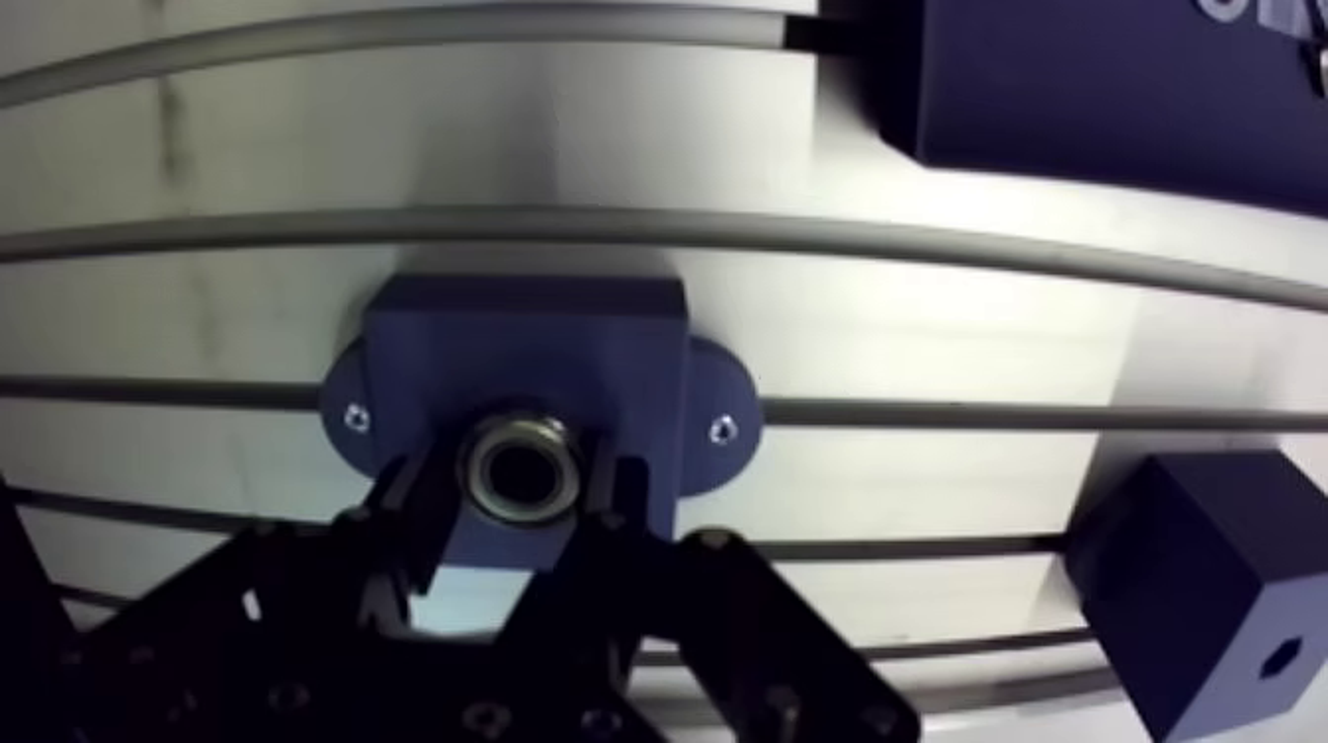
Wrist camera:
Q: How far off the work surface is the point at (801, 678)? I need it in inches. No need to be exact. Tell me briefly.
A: Its height is 4 inches.
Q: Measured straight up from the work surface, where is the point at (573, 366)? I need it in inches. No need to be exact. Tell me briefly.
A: It's 1 inch up.
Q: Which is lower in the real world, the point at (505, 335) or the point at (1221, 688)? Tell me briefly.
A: It's the point at (505, 335).
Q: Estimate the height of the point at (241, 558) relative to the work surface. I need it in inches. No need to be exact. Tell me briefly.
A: Its height is 3 inches.
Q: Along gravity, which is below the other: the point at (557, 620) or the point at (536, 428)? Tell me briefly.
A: It's the point at (536, 428).
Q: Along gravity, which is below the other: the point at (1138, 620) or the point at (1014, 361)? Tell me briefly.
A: The point at (1014, 361) is lower.
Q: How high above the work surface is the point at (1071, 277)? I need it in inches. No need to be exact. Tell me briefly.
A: Its height is 0 inches.
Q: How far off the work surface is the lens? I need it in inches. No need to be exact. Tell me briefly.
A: The camera is at 7 inches.
